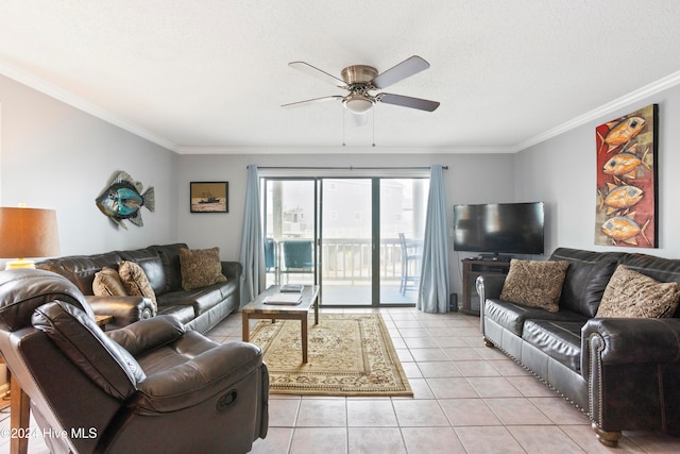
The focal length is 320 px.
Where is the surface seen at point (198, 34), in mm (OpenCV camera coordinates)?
(-862, -1168, 1921)

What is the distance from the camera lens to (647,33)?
1.91 m

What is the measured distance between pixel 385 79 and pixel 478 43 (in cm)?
63

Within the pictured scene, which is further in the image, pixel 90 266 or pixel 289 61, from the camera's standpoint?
pixel 90 266

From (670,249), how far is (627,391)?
149cm

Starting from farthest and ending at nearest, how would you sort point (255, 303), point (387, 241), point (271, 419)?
1. point (387, 241)
2. point (255, 303)
3. point (271, 419)

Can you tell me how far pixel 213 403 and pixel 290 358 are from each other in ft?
5.38

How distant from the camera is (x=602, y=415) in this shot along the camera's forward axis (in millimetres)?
1817

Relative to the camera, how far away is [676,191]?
2.52 meters

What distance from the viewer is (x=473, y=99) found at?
2932mm

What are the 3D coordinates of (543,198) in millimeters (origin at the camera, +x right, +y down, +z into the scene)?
(2639, -372, 4102)

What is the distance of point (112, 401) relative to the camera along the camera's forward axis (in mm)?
1142

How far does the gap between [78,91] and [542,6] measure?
354cm

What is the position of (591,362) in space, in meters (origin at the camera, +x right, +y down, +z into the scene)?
(1.49, 0.80, 1.87)

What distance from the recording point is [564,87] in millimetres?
2680

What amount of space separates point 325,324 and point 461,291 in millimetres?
2173

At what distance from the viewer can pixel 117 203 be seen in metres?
3.46

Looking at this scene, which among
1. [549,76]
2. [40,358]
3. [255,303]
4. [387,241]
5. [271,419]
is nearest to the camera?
[40,358]

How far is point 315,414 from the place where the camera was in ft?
6.93

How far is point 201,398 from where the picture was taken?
4.28ft

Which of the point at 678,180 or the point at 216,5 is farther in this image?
the point at 678,180

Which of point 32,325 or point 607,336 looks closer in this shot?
point 32,325

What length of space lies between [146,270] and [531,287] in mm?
3882
